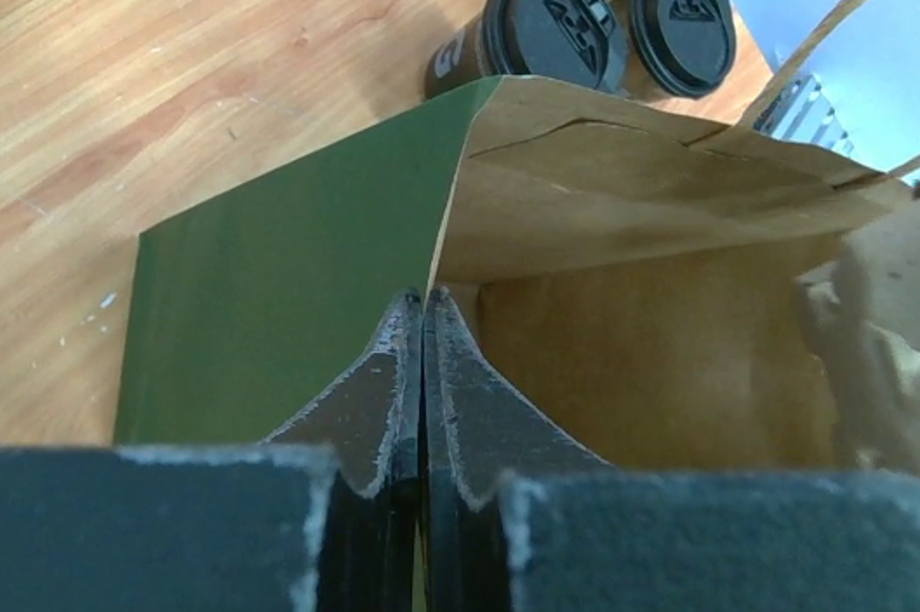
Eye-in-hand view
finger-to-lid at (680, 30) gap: 37.4 centimetres
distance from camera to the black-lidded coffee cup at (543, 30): 39.3 centimetres
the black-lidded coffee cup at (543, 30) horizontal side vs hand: Right
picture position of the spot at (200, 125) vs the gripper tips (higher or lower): Higher
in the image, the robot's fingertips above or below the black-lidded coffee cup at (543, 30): Below
